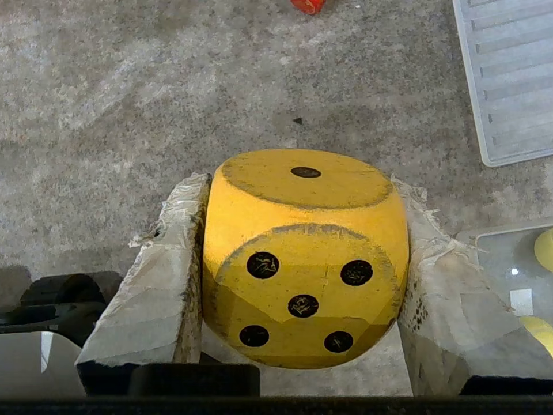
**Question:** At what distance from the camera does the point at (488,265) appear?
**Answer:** 55.2 cm

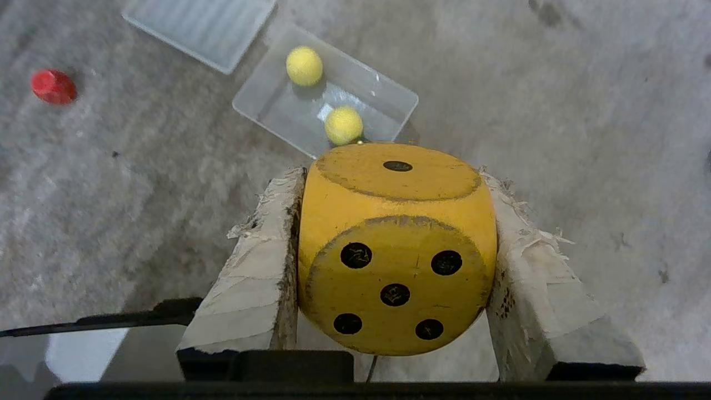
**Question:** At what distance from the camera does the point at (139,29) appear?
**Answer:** 72.2 cm

